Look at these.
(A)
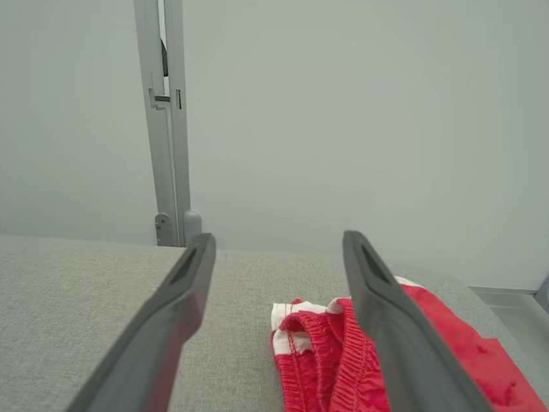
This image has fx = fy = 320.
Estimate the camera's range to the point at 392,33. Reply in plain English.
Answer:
Approximately 57.6cm.
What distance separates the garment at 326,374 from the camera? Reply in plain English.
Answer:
Roughly 21.4cm.
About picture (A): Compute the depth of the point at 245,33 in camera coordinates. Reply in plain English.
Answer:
About 57.0cm.
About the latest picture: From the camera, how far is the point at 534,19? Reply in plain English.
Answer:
Roughly 56.7cm.
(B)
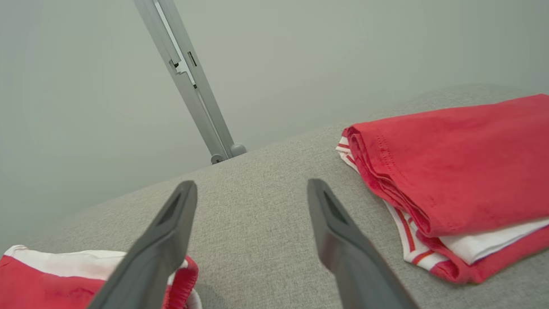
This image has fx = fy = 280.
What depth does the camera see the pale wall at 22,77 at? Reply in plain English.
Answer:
I'd say 60.6cm.
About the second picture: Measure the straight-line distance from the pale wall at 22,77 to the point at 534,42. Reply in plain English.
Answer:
They're about 125.8cm apart.
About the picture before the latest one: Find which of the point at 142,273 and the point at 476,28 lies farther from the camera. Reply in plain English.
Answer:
I'd go with the point at 476,28.
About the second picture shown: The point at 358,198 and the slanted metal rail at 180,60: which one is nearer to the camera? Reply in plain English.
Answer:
The point at 358,198 is nearer the lens.
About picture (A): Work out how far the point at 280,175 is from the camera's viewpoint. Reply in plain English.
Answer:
About 69.8cm from the camera.
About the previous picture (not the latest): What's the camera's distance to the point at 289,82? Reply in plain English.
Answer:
Close to 61.0cm.
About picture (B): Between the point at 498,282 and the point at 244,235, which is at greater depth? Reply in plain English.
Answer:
The point at 244,235 is farther.
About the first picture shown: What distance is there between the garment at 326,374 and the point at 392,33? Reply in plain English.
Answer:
About 58.0cm apart.
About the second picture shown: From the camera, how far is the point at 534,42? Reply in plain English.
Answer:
Its depth is about 73.8cm.
